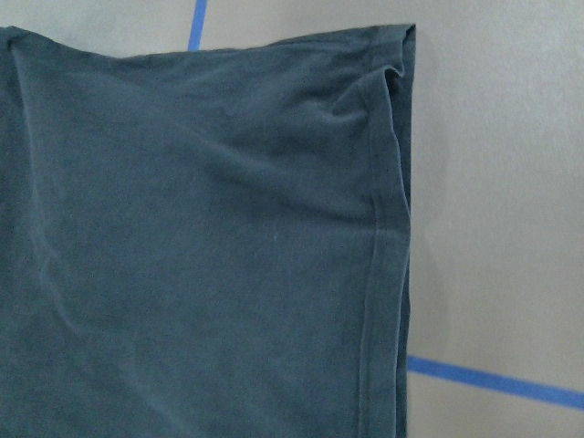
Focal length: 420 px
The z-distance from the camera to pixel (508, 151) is 10in.
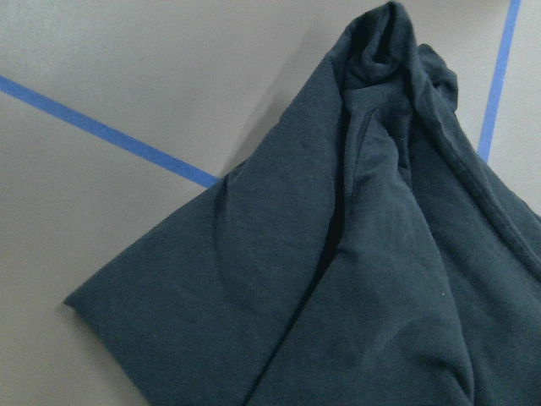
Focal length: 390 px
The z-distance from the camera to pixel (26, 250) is 9in.
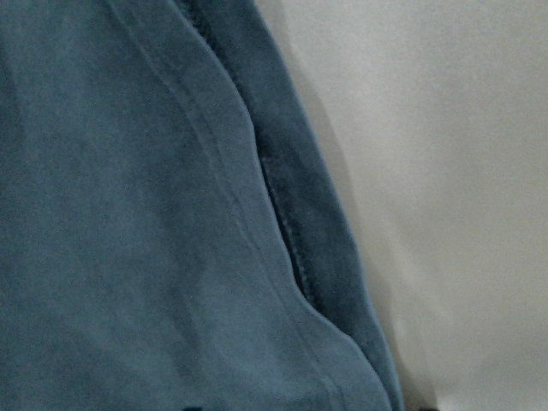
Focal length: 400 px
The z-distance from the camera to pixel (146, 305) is 6in.
